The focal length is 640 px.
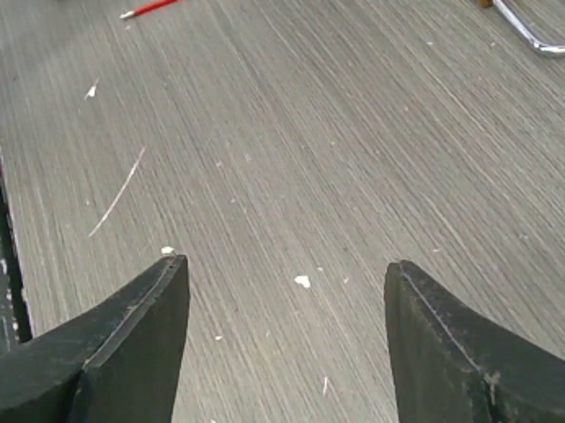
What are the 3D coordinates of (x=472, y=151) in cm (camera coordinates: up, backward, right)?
(3.7, -38.5, 11.5)

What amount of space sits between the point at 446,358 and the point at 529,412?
29mm

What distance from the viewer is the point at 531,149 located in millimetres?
370

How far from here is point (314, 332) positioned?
374 millimetres

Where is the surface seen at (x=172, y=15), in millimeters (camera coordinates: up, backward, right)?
(171, -556, -96)

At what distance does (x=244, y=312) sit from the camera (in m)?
0.398

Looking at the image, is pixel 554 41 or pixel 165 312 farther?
pixel 554 41

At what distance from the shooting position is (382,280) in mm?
372

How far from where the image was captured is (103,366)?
8.6 centimetres

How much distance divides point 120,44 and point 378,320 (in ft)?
1.157

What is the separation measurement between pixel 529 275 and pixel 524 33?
0.158 meters

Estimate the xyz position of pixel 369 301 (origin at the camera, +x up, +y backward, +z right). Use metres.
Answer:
(-0.051, -0.369, 0.050)

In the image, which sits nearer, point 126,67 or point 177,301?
point 177,301

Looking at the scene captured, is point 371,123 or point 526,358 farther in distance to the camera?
point 371,123

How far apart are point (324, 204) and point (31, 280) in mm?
231

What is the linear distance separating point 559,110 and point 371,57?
13.4cm

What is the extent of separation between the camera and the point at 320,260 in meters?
0.393

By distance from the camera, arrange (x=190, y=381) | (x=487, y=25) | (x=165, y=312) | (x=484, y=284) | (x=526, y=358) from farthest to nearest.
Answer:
(x=487, y=25)
(x=190, y=381)
(x=484, y=284)
(x=165, y=312)
(x=526, y=358)

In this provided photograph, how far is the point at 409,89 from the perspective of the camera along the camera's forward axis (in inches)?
16.68

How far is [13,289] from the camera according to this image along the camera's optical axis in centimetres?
48.6

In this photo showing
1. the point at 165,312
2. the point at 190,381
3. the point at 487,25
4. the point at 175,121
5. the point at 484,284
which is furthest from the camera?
the point at 175,121

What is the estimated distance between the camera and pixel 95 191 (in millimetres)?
496
